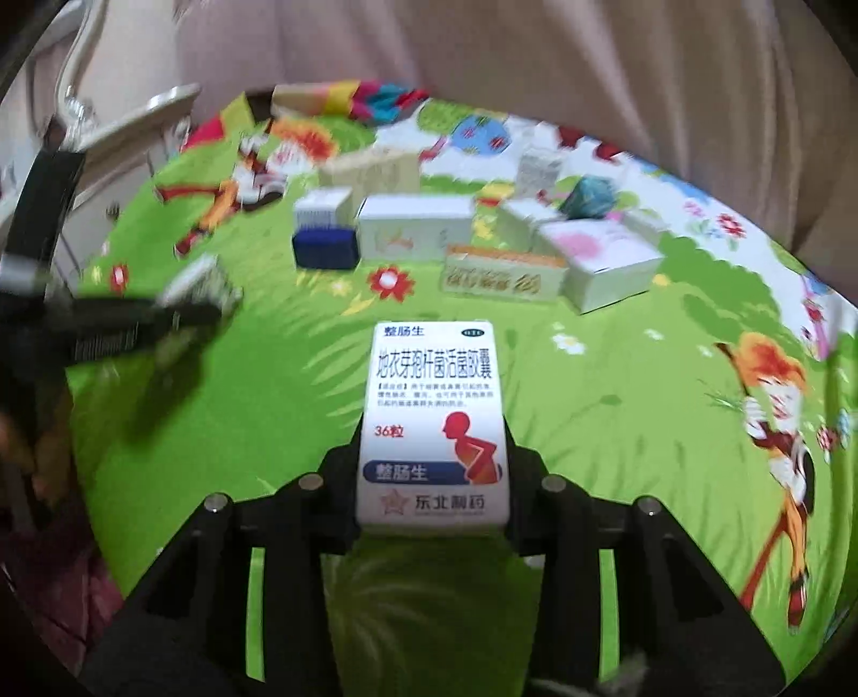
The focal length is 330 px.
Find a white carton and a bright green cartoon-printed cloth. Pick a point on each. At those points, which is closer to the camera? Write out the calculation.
White carton: at (433, 473), depth ≈ 8.3 cm
Bright green cartoon-printed cloth: at (704, 393), depth ≈ 16.3 cm
Depths: 8.3 < 16.3
Answer: white carton
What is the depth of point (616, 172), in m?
0.353
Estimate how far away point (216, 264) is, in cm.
17.5
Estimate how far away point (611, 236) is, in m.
0.221
